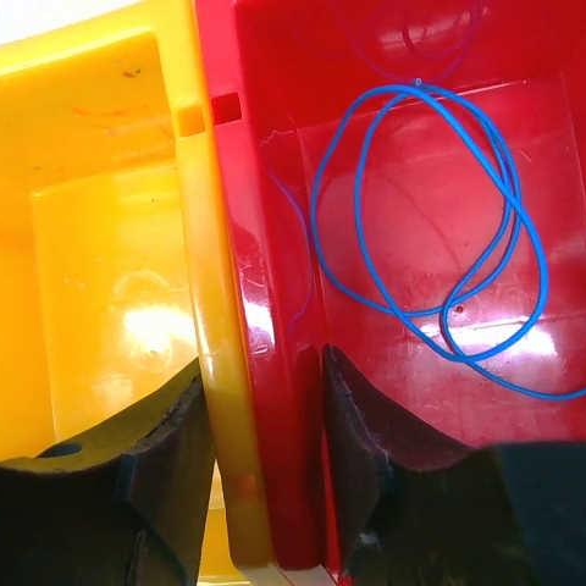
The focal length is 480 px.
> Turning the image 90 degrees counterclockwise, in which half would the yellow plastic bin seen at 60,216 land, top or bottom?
Bottom.
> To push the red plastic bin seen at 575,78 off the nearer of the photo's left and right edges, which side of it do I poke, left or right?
Left.
